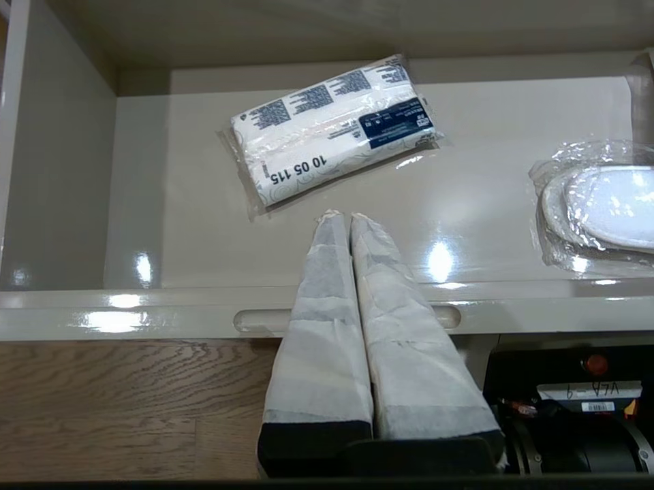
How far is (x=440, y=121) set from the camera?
1.589 feet

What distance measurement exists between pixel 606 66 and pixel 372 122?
27.5 centimetres

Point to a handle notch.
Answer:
(449, 318)

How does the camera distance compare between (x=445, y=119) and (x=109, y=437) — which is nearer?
(x=445, y=119)

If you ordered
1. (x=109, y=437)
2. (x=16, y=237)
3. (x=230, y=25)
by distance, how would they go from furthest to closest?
(x=109, y=437)
(x=230, y=25)
(x=16, y=237)

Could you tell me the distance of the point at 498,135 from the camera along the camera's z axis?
1.578ft

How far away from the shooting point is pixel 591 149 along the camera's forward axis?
1.549ft

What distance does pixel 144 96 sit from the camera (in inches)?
19.19

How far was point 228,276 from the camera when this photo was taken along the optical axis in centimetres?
44.6

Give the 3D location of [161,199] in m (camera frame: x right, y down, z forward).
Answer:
(-0.176, -0.049, 0.463)

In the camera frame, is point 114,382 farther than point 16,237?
Yes

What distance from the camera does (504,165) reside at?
47.4 cm

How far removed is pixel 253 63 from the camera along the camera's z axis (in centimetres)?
49.3

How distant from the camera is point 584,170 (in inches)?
17.89

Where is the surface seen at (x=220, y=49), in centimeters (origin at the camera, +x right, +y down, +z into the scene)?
(-11.2, -20.5, 46.2)

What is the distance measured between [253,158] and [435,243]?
201 millimetres

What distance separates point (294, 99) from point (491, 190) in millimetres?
223

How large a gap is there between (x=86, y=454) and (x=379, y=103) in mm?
789
